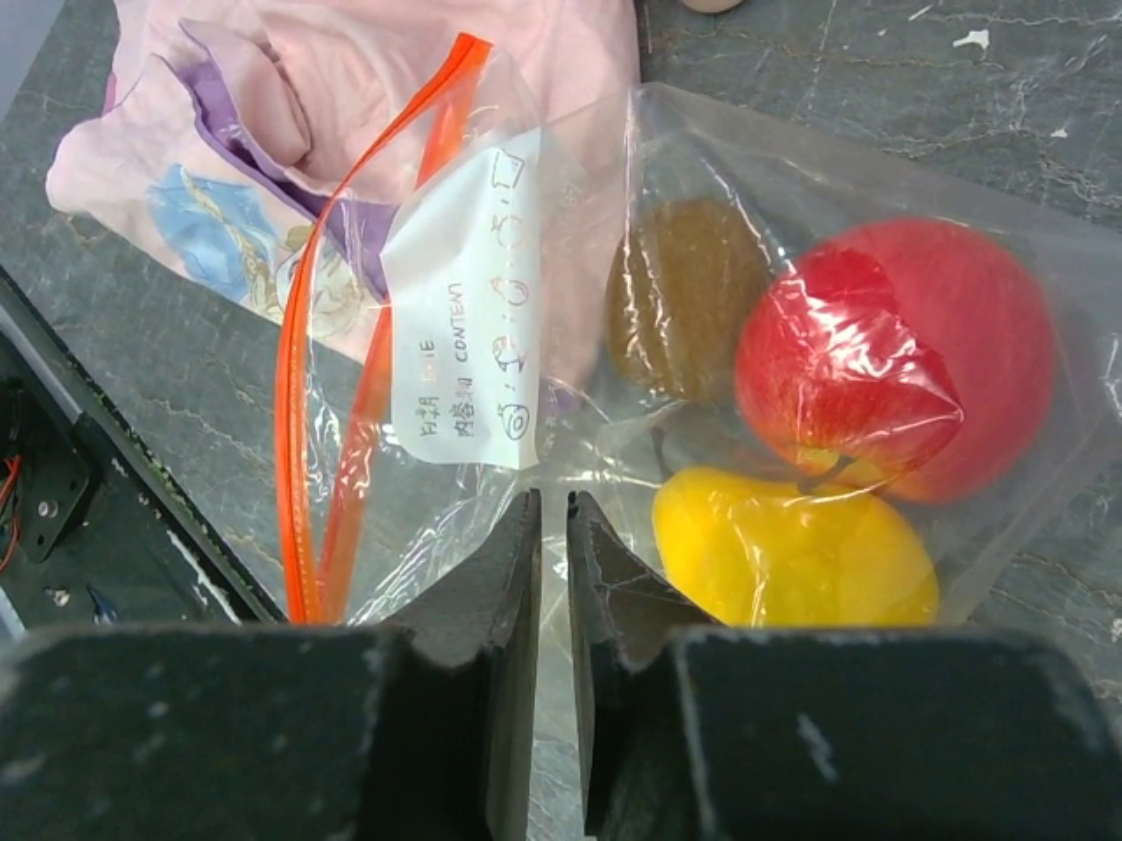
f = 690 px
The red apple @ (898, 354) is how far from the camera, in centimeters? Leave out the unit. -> 15.4
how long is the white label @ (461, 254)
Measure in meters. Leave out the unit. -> 0.085
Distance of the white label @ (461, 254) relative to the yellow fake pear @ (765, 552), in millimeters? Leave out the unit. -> 118
